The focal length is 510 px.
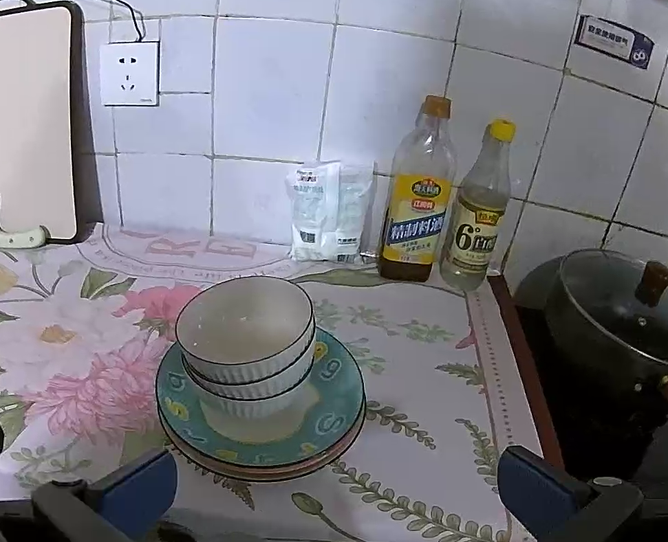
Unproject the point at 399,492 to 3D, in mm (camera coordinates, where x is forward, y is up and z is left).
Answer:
(440, -204, -61)

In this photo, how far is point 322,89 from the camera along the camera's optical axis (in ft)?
2.13

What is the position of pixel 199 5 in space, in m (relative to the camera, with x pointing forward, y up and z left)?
(0.586, 0.352, 0.172)

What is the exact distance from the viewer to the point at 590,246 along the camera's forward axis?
74.5 cm

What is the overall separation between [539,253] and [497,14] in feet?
1.23

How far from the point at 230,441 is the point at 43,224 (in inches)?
19.82

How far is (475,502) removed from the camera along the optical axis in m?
0.44

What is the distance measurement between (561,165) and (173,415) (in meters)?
0.61

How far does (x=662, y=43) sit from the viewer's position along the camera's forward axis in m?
0.55

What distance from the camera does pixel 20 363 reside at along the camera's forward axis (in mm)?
512

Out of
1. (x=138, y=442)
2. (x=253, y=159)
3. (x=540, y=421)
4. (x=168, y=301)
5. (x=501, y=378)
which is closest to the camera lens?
(x=138, y=442)

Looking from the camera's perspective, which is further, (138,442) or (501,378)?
(501,378)

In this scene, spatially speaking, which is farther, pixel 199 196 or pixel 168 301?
pixel 199 196

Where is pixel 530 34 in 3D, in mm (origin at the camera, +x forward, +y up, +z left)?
(581, 316, -252)

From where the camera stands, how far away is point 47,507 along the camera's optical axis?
2.85 inches

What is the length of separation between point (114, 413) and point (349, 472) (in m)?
0.25

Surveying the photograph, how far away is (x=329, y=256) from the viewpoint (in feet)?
2.37

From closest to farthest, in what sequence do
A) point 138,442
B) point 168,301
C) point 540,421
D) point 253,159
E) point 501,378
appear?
1. point 138,442
2. point 540,421
3. point 501,378
4. point 168,301
5. point 253,159

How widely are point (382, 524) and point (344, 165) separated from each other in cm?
46.3

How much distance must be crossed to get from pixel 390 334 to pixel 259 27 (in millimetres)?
431

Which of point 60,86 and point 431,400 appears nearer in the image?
point 431,400

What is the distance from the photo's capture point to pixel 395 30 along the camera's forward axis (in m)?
0.60

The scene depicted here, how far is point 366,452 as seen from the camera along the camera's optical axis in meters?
0.47
